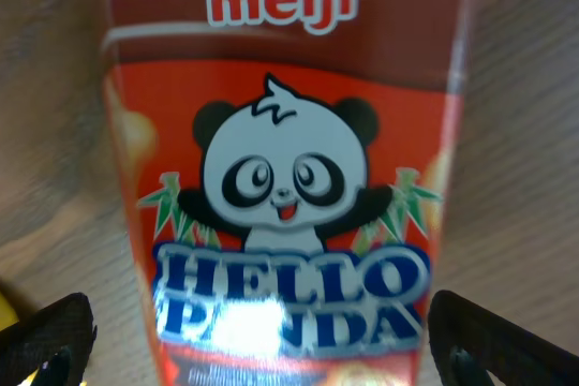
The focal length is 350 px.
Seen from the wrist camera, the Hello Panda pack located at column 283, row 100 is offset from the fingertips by 0.2 in right.
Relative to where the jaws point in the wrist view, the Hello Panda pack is 2.4 in up.
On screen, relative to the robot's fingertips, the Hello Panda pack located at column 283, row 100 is higher.
